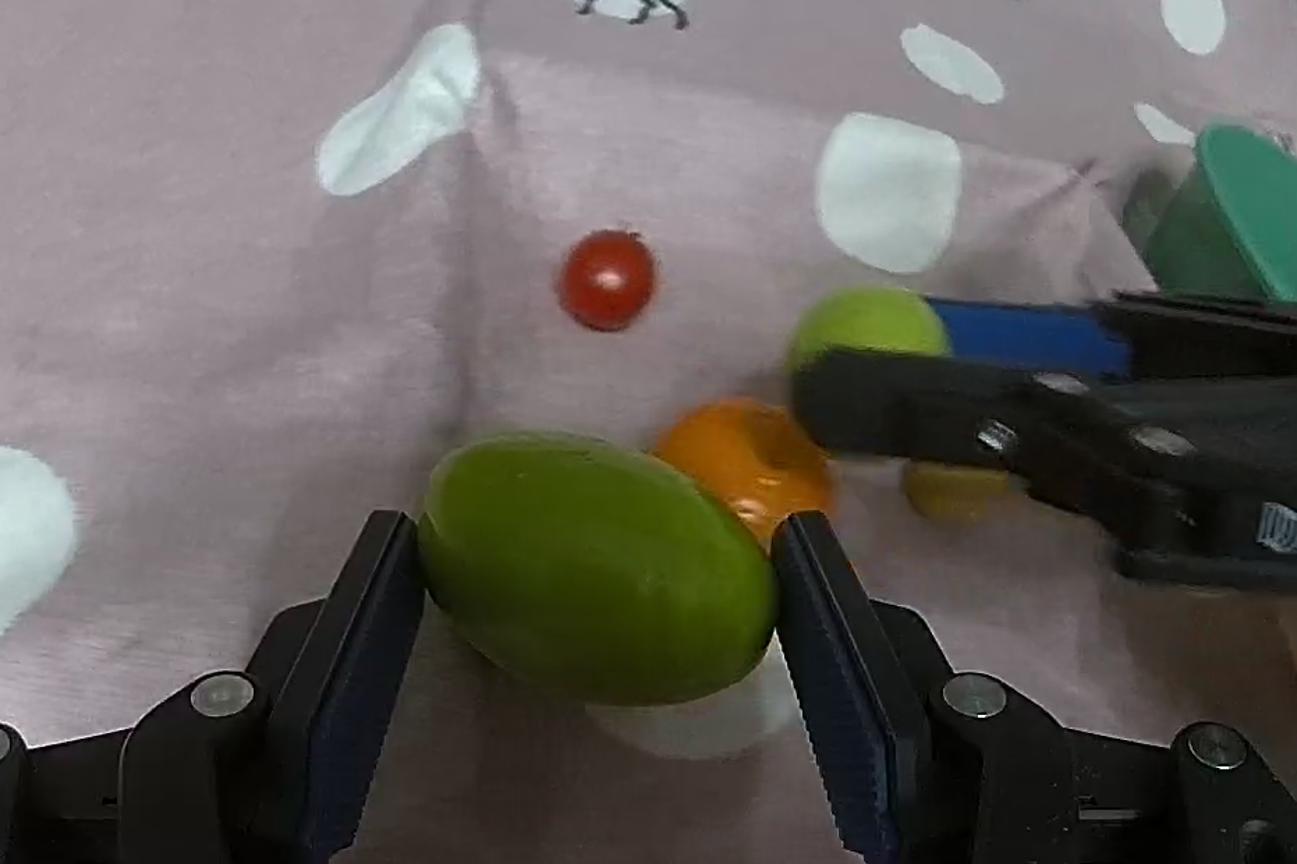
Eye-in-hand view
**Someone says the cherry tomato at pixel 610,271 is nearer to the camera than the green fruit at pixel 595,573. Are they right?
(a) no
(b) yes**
(a)

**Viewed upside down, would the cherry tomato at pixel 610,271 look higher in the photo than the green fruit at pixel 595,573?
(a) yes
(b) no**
(b)

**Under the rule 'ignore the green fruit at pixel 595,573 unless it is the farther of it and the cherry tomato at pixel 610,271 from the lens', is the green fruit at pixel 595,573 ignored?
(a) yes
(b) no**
(a)

